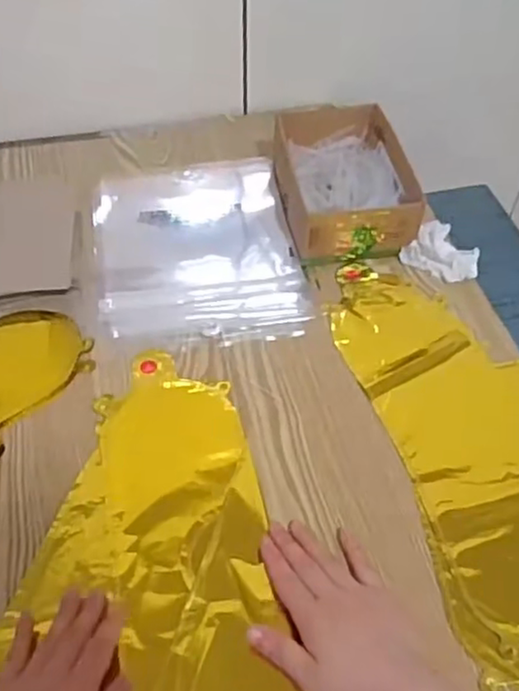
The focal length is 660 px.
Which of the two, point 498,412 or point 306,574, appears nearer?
point 306,574

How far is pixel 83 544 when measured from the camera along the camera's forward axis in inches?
19.93

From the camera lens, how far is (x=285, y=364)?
2.043 ft

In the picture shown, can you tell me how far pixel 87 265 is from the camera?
0.690 metres

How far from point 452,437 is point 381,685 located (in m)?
0.229

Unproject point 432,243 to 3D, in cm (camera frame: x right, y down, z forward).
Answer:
(18.0, -10.4, 69.8)

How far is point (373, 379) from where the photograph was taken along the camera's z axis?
613 millimetres

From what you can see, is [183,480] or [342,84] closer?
[183,480]

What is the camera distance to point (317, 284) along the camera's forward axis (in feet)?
2.254

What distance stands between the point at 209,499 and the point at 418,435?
19.1cm

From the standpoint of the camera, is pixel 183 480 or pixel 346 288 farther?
pixel 346 288

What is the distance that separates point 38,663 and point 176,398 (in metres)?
0.240

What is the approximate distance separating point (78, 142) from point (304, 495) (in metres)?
0.548

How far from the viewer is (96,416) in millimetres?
579

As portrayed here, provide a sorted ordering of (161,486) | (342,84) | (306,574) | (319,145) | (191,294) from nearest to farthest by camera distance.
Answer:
(306,574), (161,486), (191,294), (319,145), (342,84)

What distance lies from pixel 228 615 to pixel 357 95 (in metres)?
0.831

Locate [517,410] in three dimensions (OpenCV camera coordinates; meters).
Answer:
(0.231, 0.060, 0.596)

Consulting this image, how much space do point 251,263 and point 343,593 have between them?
0.371 metres

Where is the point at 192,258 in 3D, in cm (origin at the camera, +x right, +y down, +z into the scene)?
(-7.3, -9.2, 72.2)

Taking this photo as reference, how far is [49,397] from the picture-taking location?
0.594 meters

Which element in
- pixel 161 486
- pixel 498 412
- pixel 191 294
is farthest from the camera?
pixel 191 294

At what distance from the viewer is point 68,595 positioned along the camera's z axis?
0.477m

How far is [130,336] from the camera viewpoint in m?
0.639
